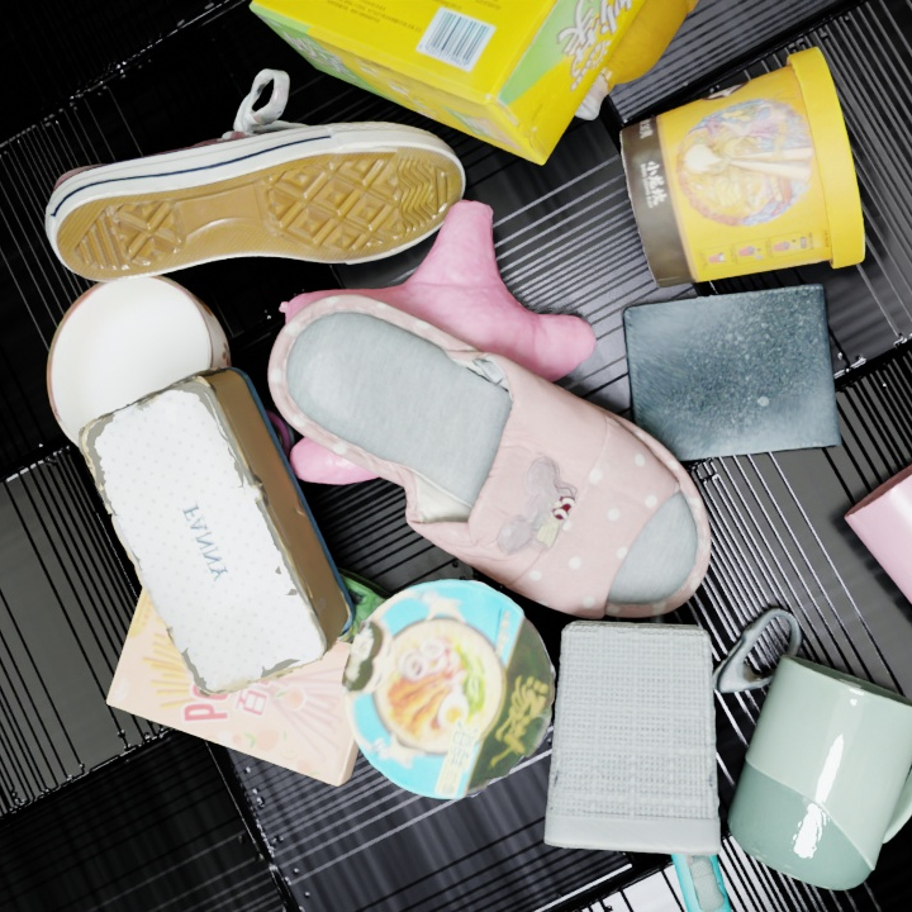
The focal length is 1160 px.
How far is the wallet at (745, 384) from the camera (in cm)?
68.9
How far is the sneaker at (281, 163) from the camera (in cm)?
68.6
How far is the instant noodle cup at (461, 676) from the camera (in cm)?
64.8
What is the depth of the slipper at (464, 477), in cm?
63.1
